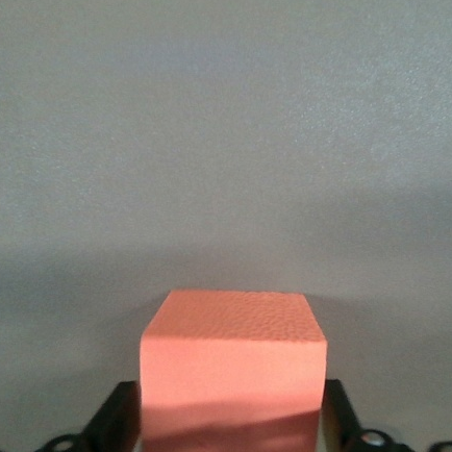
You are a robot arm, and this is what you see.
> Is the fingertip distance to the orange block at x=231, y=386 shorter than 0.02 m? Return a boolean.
false
